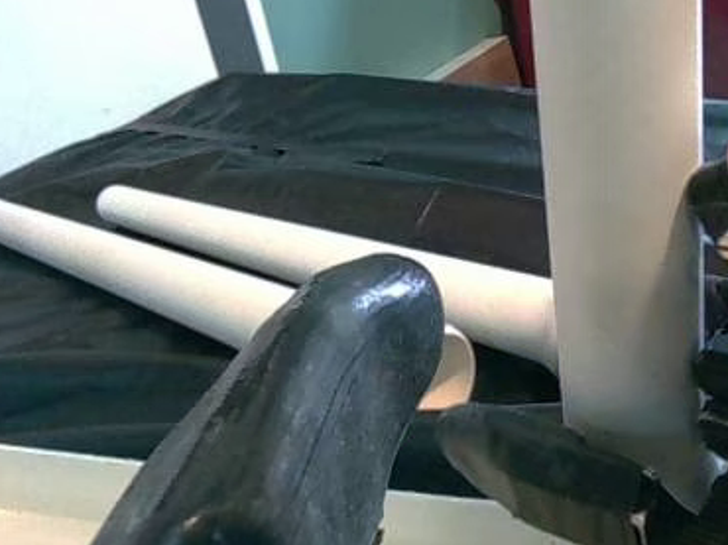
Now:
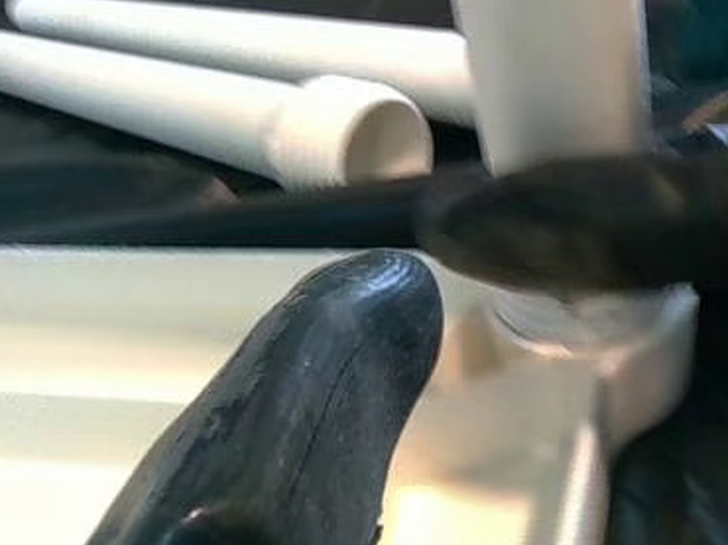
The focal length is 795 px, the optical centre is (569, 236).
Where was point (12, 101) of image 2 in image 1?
[91, 290]
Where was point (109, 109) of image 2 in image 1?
[185, 311]
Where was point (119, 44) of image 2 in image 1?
[192, 243]
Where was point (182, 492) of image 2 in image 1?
on the gripper
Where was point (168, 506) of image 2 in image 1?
on the gripper
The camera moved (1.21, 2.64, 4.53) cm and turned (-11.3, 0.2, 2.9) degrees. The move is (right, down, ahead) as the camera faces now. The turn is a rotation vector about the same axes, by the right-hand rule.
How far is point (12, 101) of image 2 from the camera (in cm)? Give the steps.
Same point in image 1: (91, 290)
Lens distortion: too large to triangulate
Estimated depth ≈ 42.3 cm
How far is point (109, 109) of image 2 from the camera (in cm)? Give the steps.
Same point in image 1: (185, 311)
Lens distortion: small
Without the rotation = (185, 311) rotated by (11.3, -0.2, -2.9) degrees = (182, 173)
Parallax in x = 182 - 109 = 73 px
Pixels from centre = 182 - 569 = -387 px
Depth = (focal length × move right - pixels from centre × move ahead) / parallax = (795 × 1.21 - (-387) × 4.53) / 73 = (961.95 - (-1753.11)) / 73 = 2715.06 / 73 = 37.2 cm
